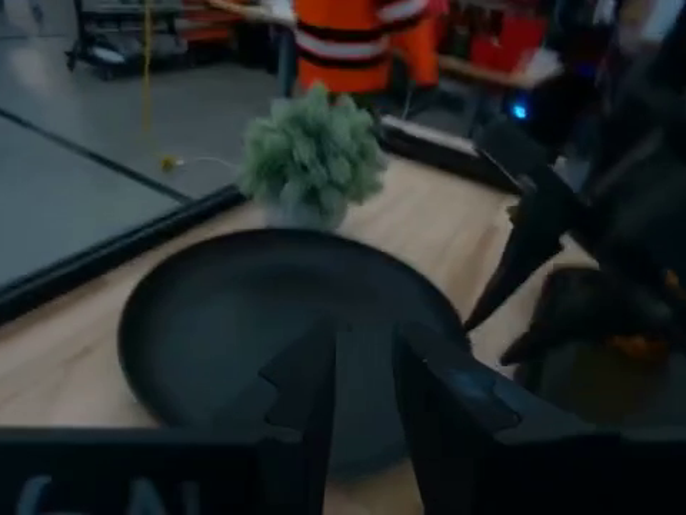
Going by depth from the camera, is the spot at (380, 484) the nearer one relative to the plate located at (282, 329)? (Y/N)
=> Y
At what distance from the camera does the spot at (615, 133) appear in centimetres?
=> roughly 24.7 cm
How much extra depth does the spot at (77, 211) have over the spot at (348, 229) in centimetres?
=> roughly 144.0 cm
Compared with the spot at (562, 292), is the spot at (348, 484) closer to the camera? (Y/N)
=> Y
